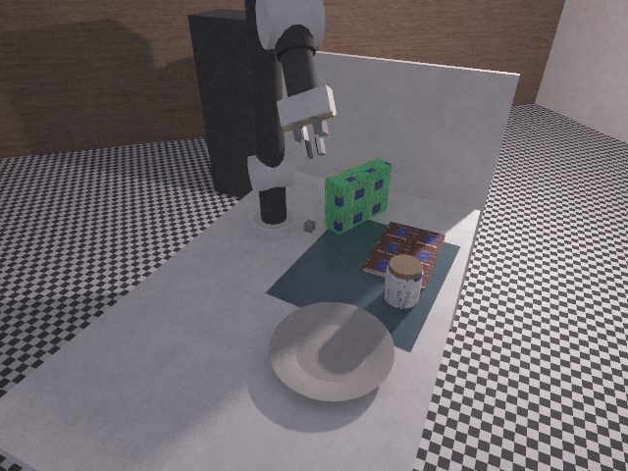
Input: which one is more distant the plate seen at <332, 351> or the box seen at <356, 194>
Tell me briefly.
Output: The box is the farther one.
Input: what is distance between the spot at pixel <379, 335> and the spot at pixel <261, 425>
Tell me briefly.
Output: I get 30.4 cm.
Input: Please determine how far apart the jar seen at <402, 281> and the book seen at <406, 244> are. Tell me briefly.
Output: I'd say 25.7 cm.
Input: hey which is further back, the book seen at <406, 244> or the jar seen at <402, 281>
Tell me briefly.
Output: The book lies farther out.
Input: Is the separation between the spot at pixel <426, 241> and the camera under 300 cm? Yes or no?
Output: yes
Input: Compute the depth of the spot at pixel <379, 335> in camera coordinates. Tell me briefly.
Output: 90.6 cm, roughly.
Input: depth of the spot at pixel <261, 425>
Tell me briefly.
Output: 75.7 cm or so.
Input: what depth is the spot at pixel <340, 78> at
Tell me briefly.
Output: Roughly 139.7 cm.
